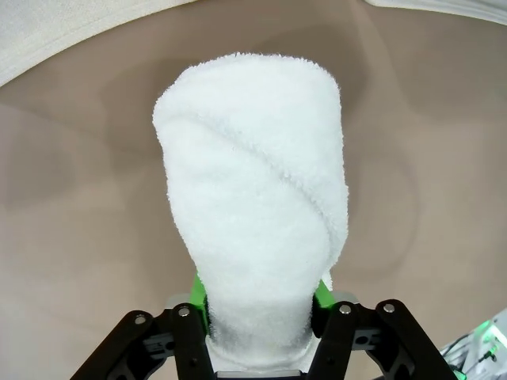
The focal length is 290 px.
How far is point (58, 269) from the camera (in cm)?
17.2
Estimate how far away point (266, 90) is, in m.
0.085
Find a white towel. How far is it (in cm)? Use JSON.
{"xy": [253, 199], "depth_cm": 9.0}
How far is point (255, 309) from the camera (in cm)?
10.2
